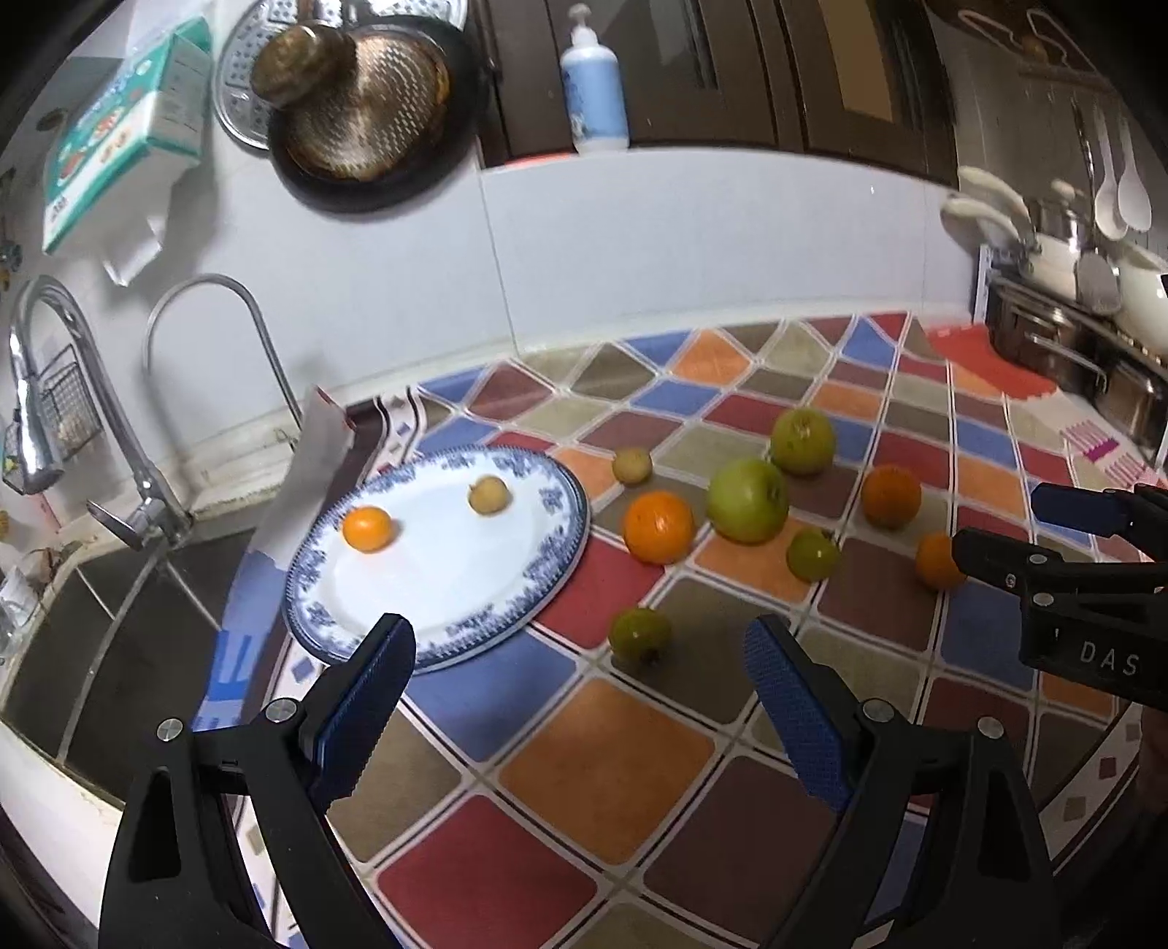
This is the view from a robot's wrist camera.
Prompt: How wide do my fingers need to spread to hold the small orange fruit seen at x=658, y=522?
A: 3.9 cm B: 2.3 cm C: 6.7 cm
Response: A: 3.9 cm

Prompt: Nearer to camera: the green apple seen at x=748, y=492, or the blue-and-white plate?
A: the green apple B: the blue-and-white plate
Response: A: the green apple

